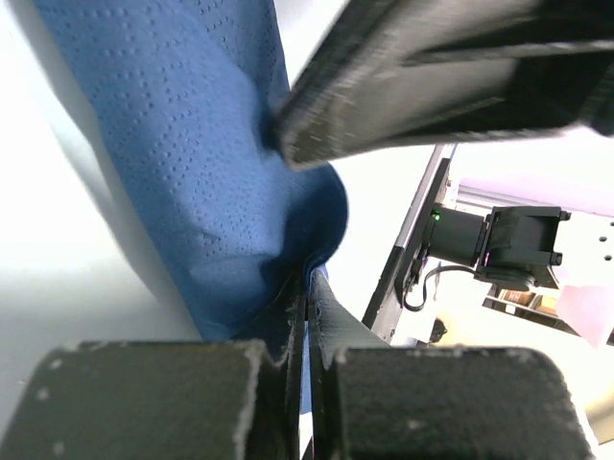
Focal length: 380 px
Input: Does the spot at pixel (539,394) appear deeper in the image than the spot at pixel (95,309)? (Y/N)
Output: N
Input: Tell me the distance between the spot at pixel (336,57) and the spot at pixel (95,309).
Output: Around 8.0cm, point to point.
Input: depth from camera for the spot at pixel (336,57)
Output: The depth is 8.5cm.
Input: Find which of the spot at pixel (102,270) and the spot at pixel (328,178) lies farther from the camera.
Output: It would be the spot at pixel (328,178).
Input: For this image, determine the depth of the spot at pixel (491,59).
Output: The spot at pixel (491,59) sits about 9.8cm away.
Input: camera to the spot at pixel (195,107) distance pls
Output: About 7.8cm from the camera.
Input: I'd like to know the distance between the spot at pixel (102,270) and the spot at pixel (328,178).
Output: About 7.0cm apart.
